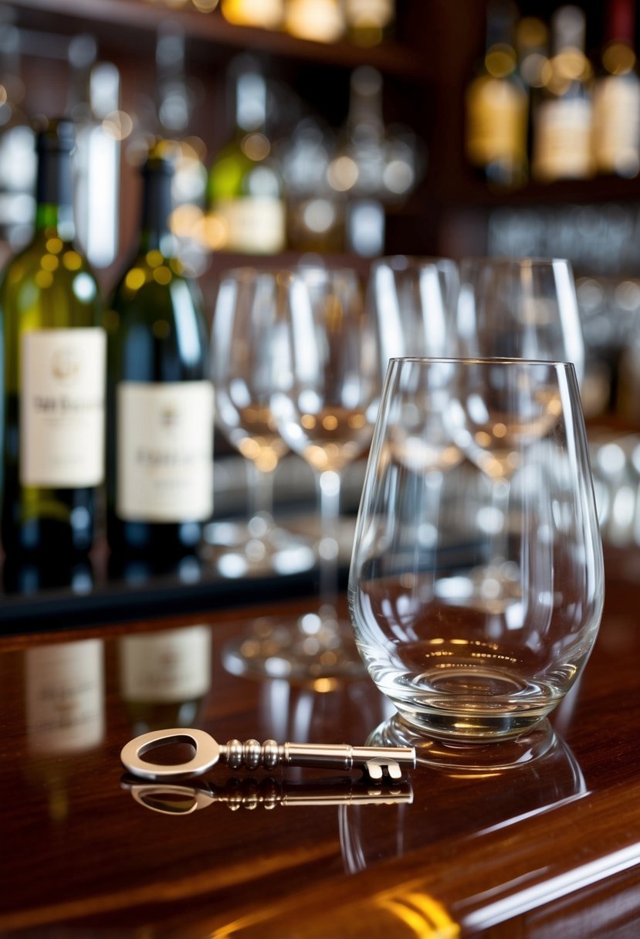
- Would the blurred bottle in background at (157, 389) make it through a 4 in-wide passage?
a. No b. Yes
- b.
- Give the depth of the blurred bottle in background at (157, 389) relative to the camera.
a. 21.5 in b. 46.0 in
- b.
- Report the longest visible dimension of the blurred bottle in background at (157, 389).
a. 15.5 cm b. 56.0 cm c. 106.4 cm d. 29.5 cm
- d.
